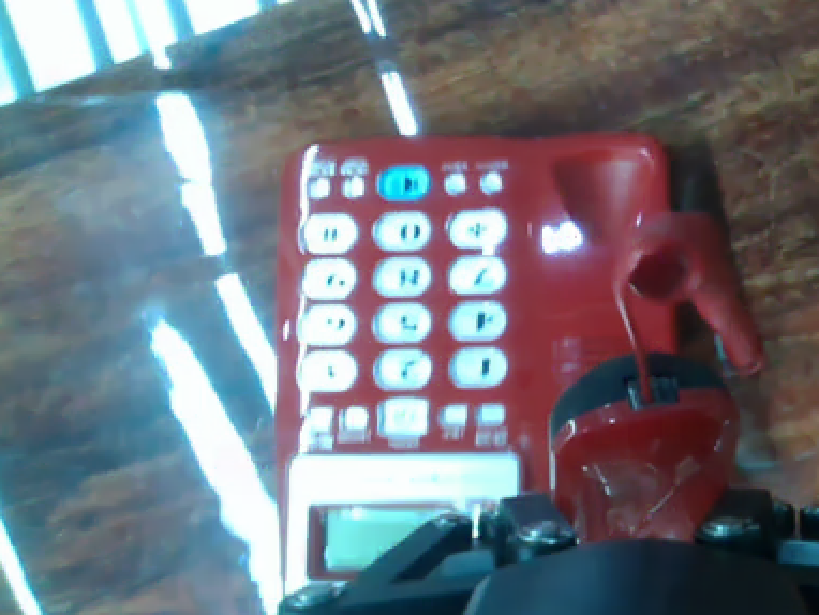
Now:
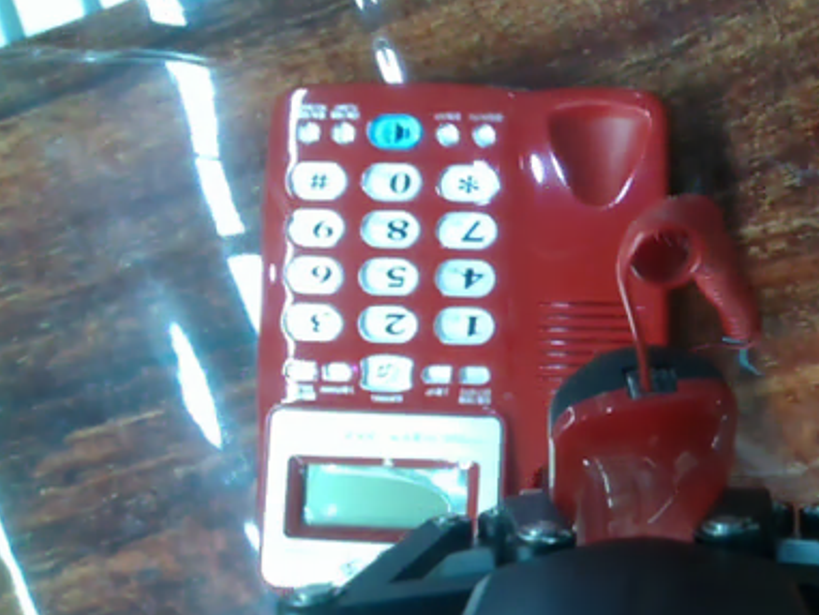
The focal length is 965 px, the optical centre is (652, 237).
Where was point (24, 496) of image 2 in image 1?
[40, 540]
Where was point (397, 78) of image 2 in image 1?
[412, 132]
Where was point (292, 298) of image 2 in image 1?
[307, 350]
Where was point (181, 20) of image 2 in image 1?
[194, 76]
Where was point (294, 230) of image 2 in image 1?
[307, 283]
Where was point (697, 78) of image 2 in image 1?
[713, 132]
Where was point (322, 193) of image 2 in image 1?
[334, 246]
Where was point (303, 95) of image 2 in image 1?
[315, 151]
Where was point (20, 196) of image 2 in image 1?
[32, 248]
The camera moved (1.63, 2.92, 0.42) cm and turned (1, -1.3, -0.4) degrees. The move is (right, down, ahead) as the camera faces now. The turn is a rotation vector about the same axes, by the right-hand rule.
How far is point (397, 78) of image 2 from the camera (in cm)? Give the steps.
Same point in image 1: (412, 132)
Lens distortion: small
With the camera's turn undone = (412, 132) rotated by (-1, 1.3, 0.4) degrees = (436, 148)
Shift in y = 148 - 78 = 70 px
Pixels from centre = 148 - 237 = -89 px
Depth = (focal length * move down - pixels from centre * move ahead) / shift = (965 * 2.92 - (-89) * 0.42) / 70 = (2817.8 - (-37.38)) / 70 = 2855.18 / 70 = 40.8 cm
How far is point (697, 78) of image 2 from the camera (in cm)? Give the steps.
Same point in image 1: (713, 132)
Lens distortion: small
With the camera's turn undone = (713, 132) rotated by (-1, 1.3, 0.4) degrees = (736, 149)
Shift in y = 149 - 78 = 71 px
Pixels from centre = 149 - 237 = -88 px
Depth = (focal length * move down - pixels from centre * move ahead) / shift = (965 * 2.92 - (-88) * 0.42) / 71 = (2817.8 - (-36.96)) / 71 = 2854.76 / 71 = 40.2 cm
